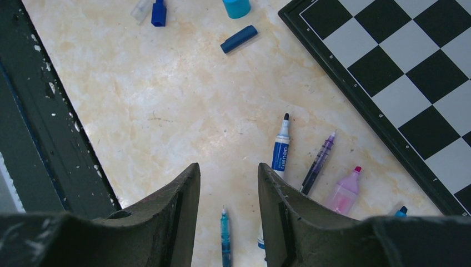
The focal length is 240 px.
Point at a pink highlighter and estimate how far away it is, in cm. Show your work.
Location: (345, 191)
Opposite edges: (337, 183), (357, 194)
Span in the image = sqrt((357 - 337)^2 + (194 - 183)^2) = 23 px
Physical span ≈ 2.1 cm
Depth = focal length * physical span / span in the image = 240 * 2.1 / 23 = 21.9 cm
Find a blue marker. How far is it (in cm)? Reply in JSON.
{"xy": [282, 147], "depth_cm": 24.0}
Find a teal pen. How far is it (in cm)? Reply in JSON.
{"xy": [225, 233], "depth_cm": 25.4}
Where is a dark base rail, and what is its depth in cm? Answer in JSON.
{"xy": [50, 128], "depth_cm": 30.9}
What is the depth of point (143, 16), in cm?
29.2
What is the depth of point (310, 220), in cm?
6.6
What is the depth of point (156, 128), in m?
0.283
